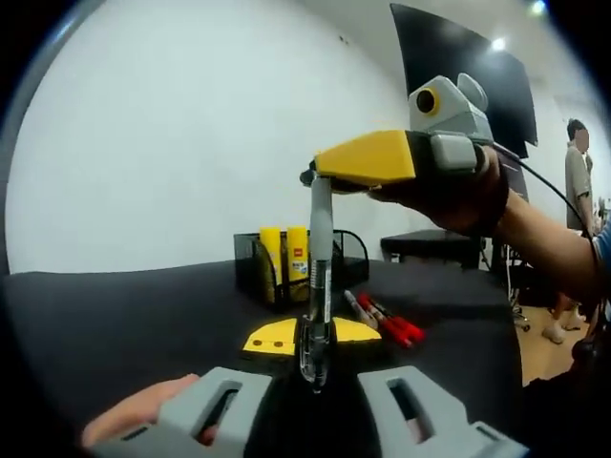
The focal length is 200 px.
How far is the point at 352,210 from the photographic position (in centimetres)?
98.0

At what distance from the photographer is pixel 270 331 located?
100 mm

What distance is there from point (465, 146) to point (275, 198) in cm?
65.9

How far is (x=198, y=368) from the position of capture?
0.12 m

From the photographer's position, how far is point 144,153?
0.38 meters

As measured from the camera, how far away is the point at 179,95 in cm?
42.1

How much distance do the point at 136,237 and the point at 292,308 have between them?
461 millimetres

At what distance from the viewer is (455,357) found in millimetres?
116

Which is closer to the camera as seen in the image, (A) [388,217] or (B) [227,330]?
(B) [227,330]

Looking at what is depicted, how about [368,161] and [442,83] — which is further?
[442,83]

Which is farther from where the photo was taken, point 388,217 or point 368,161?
point 388,217

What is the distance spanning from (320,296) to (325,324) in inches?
0.69

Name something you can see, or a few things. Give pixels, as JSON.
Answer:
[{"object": "black mesh holder", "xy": [337, 265]}, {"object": "clear pen", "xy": [316, 286]}, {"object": "black table", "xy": [115, 324]}, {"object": "person", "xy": [579, 162]}]

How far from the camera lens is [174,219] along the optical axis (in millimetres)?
468

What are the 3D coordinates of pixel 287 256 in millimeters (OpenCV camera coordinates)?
(-33, 39, 299)

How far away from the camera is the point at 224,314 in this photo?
23.5cm

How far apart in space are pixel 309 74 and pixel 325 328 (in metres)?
1.07

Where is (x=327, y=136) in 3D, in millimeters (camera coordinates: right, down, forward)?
(83, -432, 871)
